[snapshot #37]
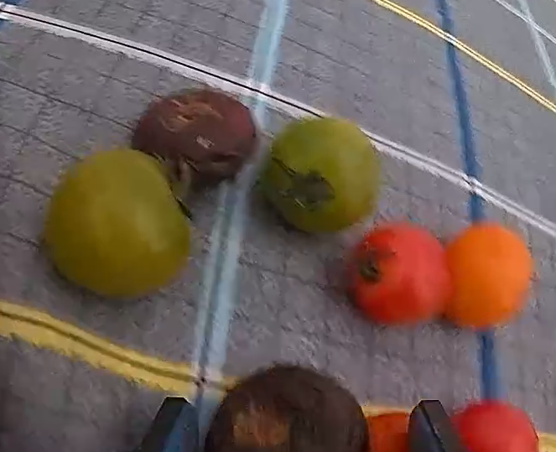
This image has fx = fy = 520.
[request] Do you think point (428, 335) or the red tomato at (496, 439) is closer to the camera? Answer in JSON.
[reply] {"estimate": "red tomato at (496, 439)"}
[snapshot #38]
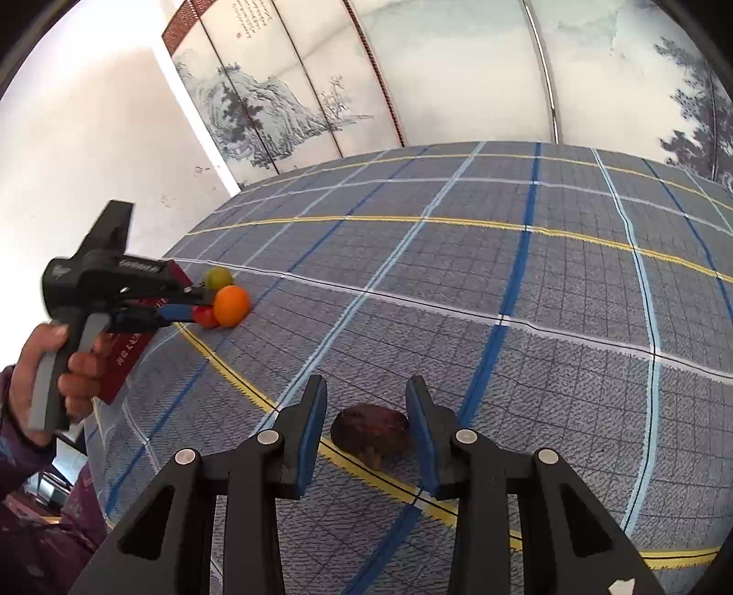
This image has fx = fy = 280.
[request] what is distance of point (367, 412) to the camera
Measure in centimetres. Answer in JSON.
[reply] {"estimate_cm": 10.8}
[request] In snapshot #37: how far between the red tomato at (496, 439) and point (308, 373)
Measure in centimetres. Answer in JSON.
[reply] {"estimate_cm": 6.7}
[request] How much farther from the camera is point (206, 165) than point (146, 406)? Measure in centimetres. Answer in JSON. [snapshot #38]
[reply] {"estimate_cm": 137.0}
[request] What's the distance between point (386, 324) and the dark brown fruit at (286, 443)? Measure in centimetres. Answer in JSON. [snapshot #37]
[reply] {"estimate_cm": 7.2}
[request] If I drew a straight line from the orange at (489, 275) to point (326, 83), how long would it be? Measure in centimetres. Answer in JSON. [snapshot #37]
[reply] {"estimate_cm": 10.2}
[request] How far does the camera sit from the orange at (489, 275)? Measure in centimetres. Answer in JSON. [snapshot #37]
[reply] {"estimate_cm": 15.9}
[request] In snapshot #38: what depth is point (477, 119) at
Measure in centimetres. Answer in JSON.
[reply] {"estimate_cm": 61.9}
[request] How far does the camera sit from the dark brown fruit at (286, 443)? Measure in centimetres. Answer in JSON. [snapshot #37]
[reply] {"estimate_cm": 10.2}
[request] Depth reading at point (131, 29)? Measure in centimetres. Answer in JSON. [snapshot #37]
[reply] {"estimate_cm": 17.9}
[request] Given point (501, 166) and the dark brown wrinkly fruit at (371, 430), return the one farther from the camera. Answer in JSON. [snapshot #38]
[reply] {"estimate": "point (501, 166)"}
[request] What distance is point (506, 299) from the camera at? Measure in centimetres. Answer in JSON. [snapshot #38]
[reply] {"estimate_cm": 16.7}
